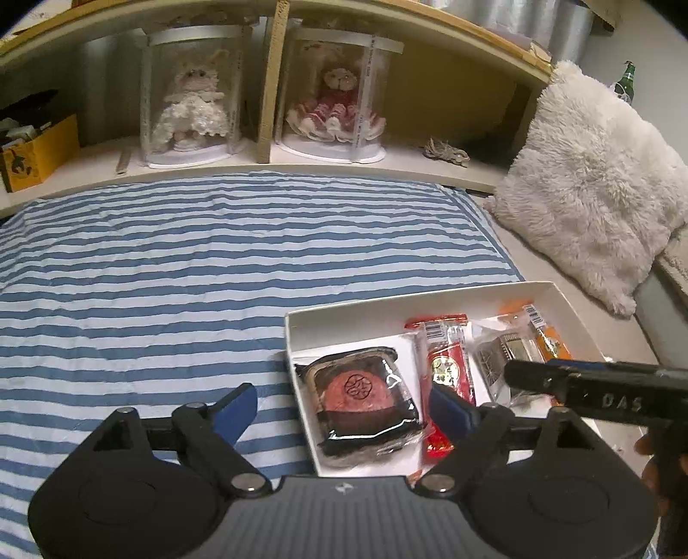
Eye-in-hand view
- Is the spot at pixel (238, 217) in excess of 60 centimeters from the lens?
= No.
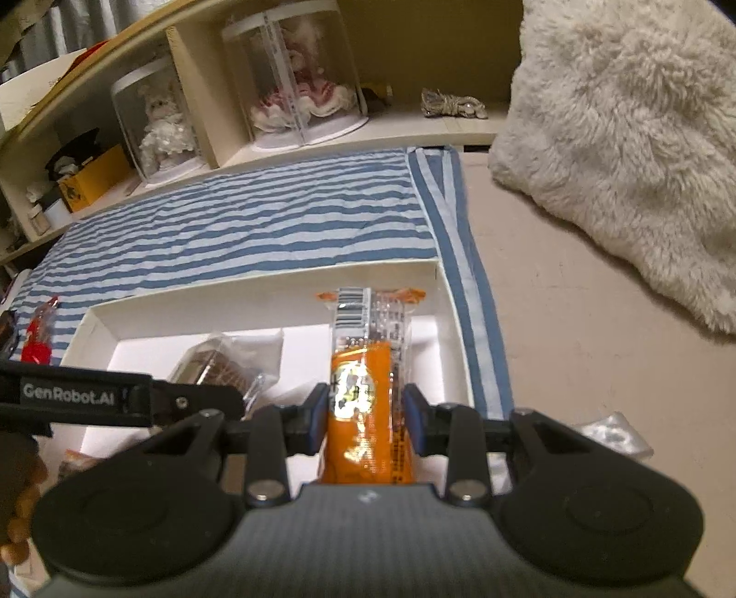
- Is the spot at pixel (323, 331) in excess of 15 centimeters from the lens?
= Yes.
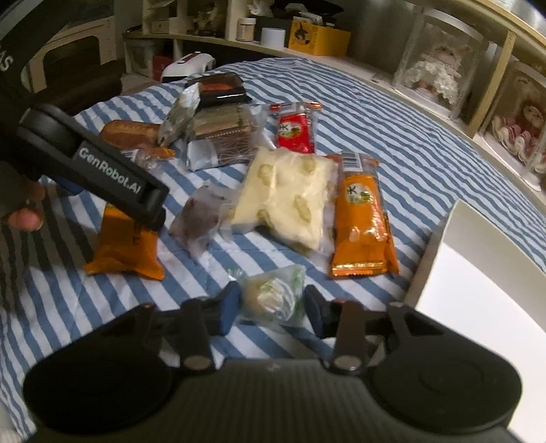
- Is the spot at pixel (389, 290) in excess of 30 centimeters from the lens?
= No.
